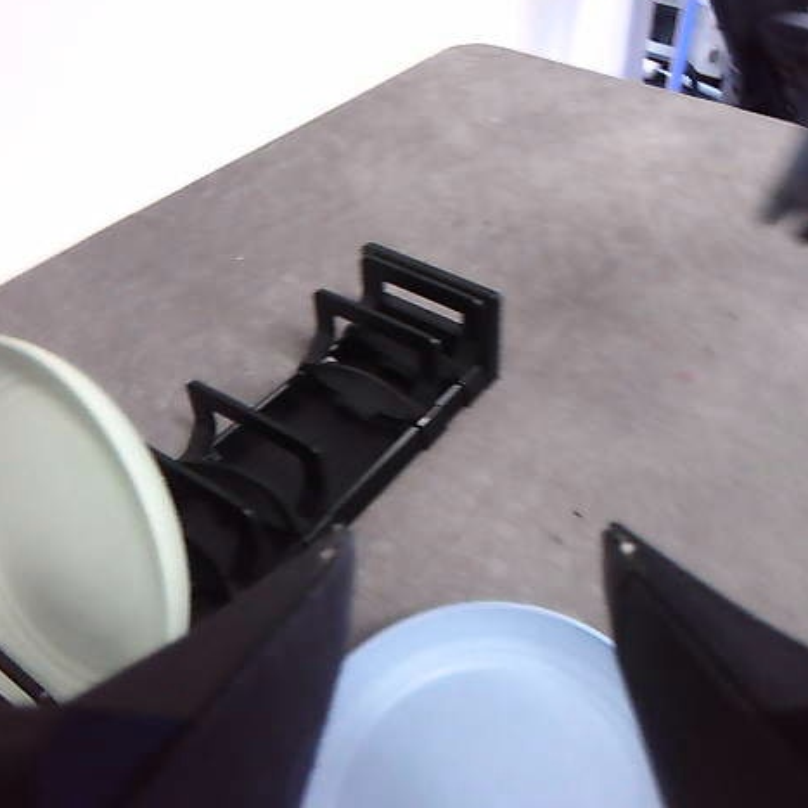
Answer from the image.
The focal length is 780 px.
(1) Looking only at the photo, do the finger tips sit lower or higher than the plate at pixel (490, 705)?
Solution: higher
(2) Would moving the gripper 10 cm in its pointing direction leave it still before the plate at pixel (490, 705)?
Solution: yes
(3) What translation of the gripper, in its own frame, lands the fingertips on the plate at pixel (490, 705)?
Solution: 0.6 cm to the right, 22.1 cm down, 21.0 cm forward
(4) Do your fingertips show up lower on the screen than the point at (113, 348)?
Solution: yes
